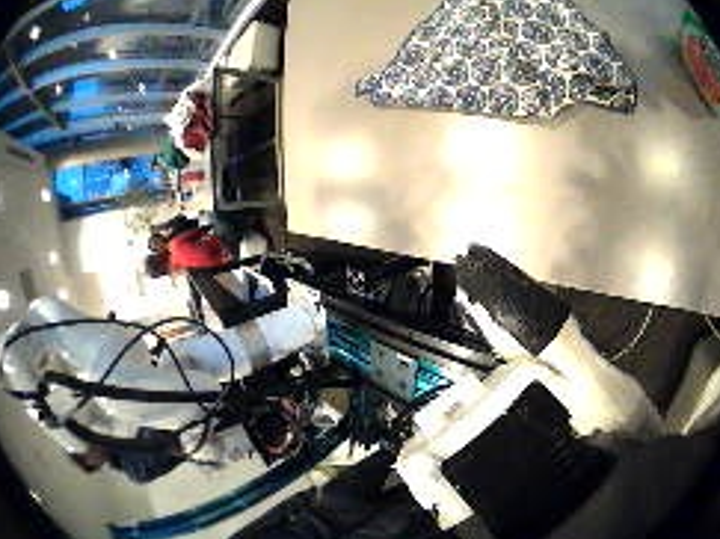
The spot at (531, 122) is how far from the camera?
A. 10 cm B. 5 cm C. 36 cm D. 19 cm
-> D
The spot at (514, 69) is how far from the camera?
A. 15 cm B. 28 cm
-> A
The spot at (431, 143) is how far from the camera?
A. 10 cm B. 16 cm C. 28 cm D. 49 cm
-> C
